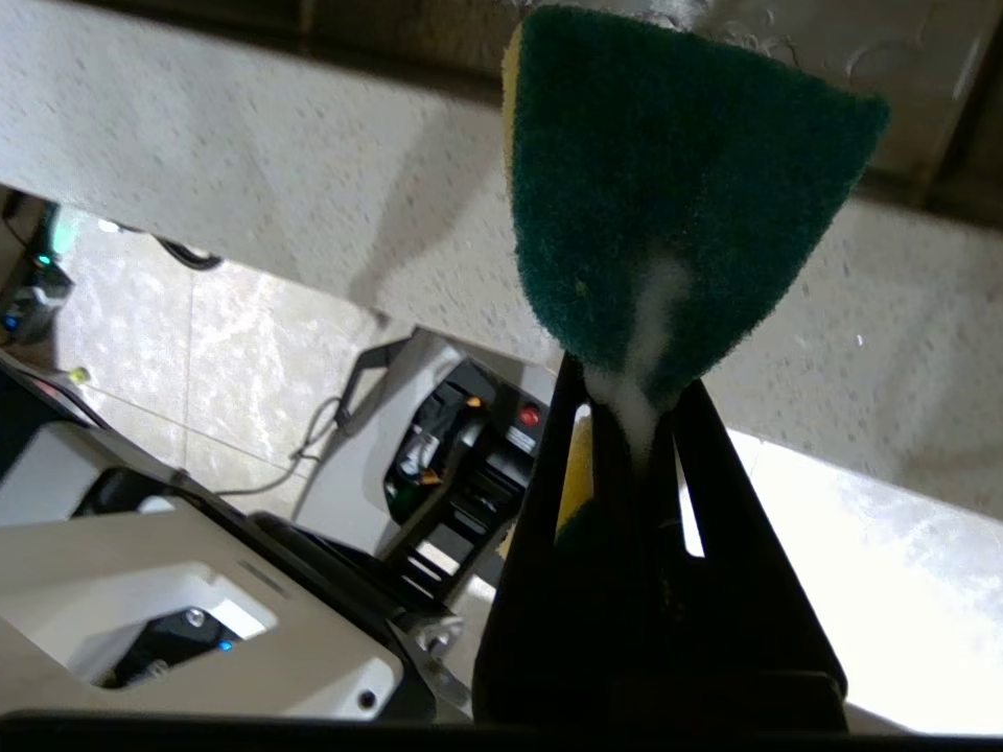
the sponge near 690,149 distance from lens: 9 cm
the sponge near 690,149 width (real): 4 cm
